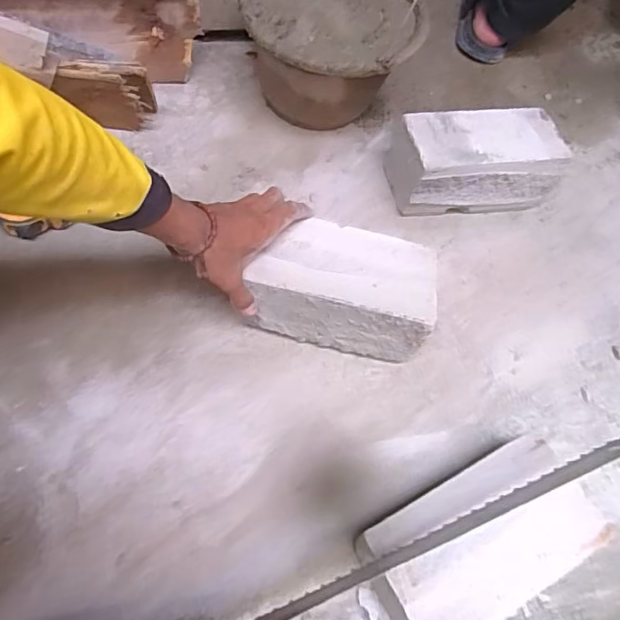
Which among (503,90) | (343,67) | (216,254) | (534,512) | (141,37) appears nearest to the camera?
(216,254)

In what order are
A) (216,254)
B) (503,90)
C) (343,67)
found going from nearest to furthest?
(216,254), (343,67), (503,90)

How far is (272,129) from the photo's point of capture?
29.63 inches

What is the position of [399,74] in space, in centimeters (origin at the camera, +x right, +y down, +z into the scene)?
(14.2, -37.8, 83.2)

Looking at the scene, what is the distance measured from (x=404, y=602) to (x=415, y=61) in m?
0.732

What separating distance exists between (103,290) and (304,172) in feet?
1.018

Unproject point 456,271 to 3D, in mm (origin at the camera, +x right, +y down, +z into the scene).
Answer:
(178, -54, 704)

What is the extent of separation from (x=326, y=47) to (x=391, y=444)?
1.523 feet

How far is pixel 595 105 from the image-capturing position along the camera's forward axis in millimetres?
901

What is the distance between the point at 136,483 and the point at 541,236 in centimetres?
58.2

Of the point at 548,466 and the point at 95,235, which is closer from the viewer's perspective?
the point at 548,466

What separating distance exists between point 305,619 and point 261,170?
49.3 centimetres

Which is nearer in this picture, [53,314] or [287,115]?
[53,314]

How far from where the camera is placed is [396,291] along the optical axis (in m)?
0.569

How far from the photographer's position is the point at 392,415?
24.11 inches

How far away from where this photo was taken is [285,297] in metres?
0.553

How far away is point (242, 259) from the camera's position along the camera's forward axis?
1.719 feet

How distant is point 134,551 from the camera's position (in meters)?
0.512

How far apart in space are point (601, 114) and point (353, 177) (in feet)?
1.498

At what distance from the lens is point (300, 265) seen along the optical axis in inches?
22.12

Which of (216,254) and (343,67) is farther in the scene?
(343,67)

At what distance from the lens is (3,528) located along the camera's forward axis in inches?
19.74

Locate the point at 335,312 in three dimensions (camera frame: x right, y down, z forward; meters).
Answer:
(0.023, -0.003, 0.564)
